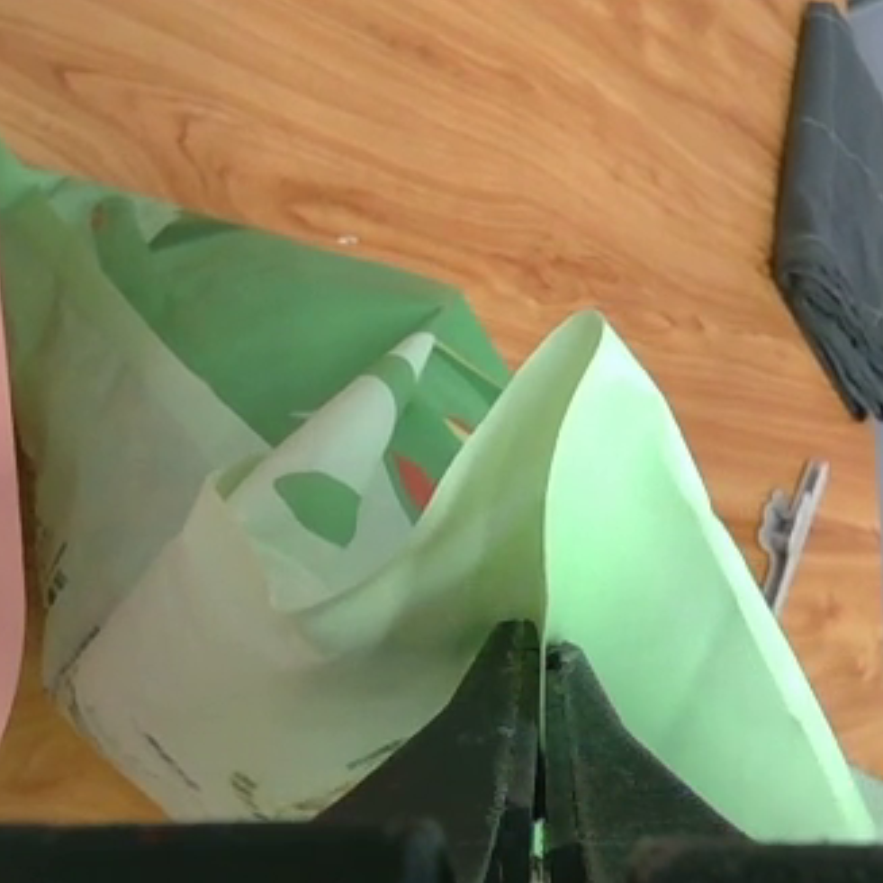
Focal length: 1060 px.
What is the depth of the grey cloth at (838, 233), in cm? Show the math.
True span ≈ 29.5 cm
Opposite edges: (813, 4), (858, 417)
Apparent span = √((858 − 813)² + (417 − 4)²) = 415 px
Depth = focal length × true span ÷ apparent span = 1060 × 29.5 ÷ 415 = 75.3 cm
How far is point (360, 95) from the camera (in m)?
0.40
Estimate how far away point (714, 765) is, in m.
0.16
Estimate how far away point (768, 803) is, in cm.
16.2
